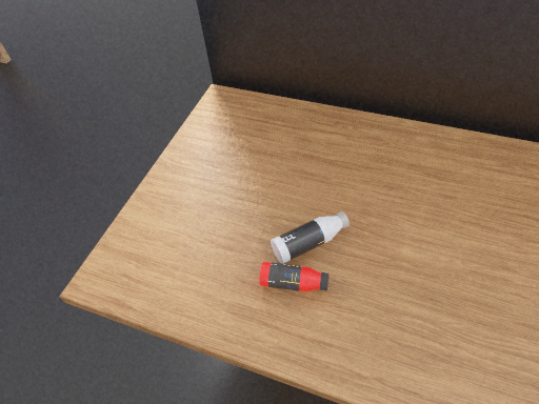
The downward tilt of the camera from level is 51 deg.
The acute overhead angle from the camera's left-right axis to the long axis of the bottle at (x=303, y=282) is 10 deg.
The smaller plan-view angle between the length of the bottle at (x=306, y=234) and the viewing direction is 68 deg.
